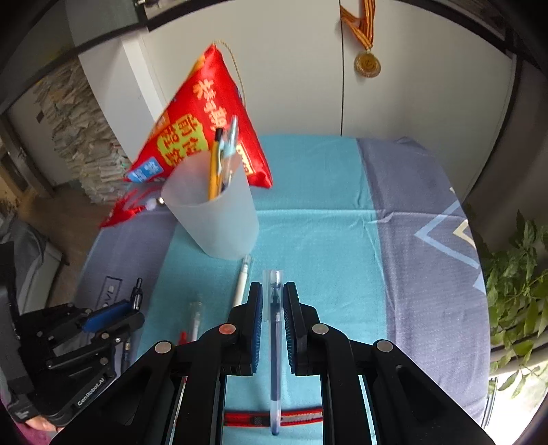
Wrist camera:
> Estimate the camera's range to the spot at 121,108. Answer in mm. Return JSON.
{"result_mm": 460}
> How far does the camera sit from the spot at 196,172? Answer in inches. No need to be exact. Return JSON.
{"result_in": 7}
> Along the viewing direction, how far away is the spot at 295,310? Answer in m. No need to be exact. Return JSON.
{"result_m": 0.09}
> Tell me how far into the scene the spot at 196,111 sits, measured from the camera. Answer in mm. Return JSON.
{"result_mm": 201}
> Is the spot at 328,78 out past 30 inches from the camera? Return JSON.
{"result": false}
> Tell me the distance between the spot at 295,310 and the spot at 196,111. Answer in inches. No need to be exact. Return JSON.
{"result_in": 9}
